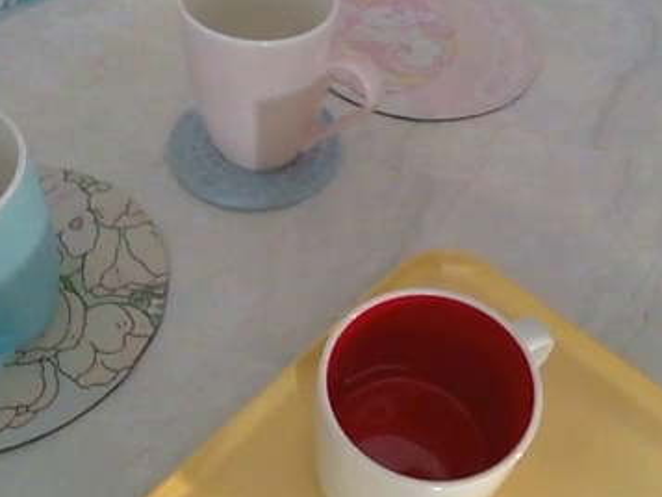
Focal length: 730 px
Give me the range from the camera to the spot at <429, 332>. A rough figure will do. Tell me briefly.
I'd estimate 32 centimetres.

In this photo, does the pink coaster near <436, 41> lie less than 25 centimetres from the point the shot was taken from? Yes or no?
no

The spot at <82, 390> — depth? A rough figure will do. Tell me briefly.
Close to 35 centimetres.

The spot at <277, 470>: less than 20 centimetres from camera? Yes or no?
no

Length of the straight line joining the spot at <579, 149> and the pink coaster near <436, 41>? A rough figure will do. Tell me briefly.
The distance is about 13 centimetres.

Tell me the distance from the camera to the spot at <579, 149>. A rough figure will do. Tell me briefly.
The camera is 47 centimetres from the spot at <579, 149>.

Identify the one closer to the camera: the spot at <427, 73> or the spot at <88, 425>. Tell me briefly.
Should be the spot at <88, 425>.

